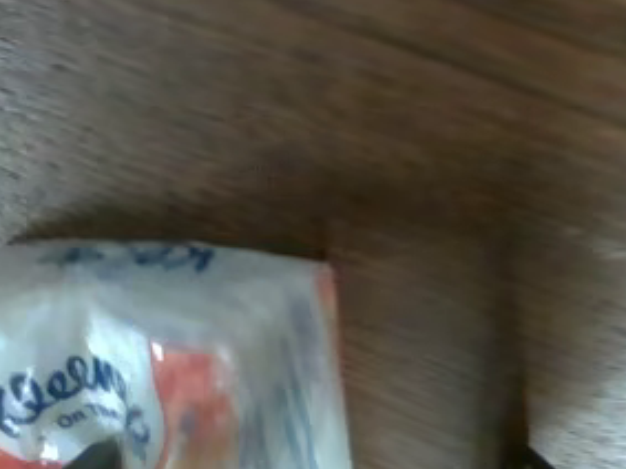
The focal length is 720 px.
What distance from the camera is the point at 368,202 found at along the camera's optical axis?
85 mm

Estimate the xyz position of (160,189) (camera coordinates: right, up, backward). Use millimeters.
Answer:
(-19, 6, -91)

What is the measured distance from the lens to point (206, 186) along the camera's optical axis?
0.089 meters

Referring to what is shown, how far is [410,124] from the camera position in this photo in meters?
0.080

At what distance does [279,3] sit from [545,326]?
0.048 metres

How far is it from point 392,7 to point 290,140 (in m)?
0.019

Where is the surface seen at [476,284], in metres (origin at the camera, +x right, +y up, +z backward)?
(0.019, -0.006, -0.086)

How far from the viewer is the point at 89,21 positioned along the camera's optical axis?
8.4 centimetres

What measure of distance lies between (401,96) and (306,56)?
0.011m

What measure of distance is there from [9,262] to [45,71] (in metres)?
0.026

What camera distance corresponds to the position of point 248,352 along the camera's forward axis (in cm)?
8.1

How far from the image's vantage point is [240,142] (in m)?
0.085

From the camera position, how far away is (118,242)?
9.5 centimetres

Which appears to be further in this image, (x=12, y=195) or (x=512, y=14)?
(x=12, y=195)

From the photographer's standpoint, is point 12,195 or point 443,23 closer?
point 443,23

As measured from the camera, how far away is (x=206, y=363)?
0.080m

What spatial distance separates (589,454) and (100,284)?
0.065 meters

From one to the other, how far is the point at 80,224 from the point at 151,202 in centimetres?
1.2

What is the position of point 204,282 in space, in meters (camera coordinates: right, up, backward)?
(-0.013, -0.006, -0.086)

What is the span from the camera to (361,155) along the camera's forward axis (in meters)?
0.082
